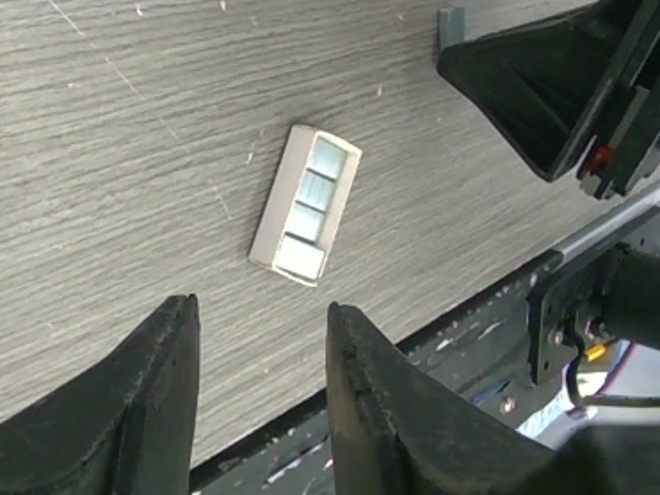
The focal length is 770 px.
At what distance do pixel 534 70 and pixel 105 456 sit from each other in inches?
10.92

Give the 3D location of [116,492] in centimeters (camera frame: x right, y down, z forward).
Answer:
(-2.0, 2.3, 7.1)

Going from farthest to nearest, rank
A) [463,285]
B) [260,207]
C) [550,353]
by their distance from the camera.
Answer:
1. [550,353]
2. [463,285]
3. [260,207]

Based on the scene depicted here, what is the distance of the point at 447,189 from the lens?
38.9cm

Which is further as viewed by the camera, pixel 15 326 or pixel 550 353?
pixel 550 353

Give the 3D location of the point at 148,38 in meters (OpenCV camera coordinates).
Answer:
(-0.058, -0.066, 0.238)

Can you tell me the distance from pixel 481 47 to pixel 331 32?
6.8cm

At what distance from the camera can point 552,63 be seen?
0.304 meters

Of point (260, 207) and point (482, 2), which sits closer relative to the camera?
point (260, 207)

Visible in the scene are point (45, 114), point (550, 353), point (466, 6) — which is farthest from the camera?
point (550, 353)

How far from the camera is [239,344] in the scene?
0.304 meters

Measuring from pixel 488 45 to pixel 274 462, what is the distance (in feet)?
0.656

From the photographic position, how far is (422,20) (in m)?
0.341

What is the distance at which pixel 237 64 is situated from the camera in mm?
268

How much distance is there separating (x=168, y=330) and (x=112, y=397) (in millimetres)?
28

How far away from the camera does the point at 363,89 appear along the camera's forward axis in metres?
0.322

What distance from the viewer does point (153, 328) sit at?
0.399ft

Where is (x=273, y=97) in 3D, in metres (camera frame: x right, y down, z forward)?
(-0.022, -0.056, 0.285)

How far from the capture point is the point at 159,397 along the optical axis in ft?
0.311

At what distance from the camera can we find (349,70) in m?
0.313

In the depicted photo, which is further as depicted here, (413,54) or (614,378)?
(614,378)

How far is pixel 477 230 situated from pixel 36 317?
0.256 metres
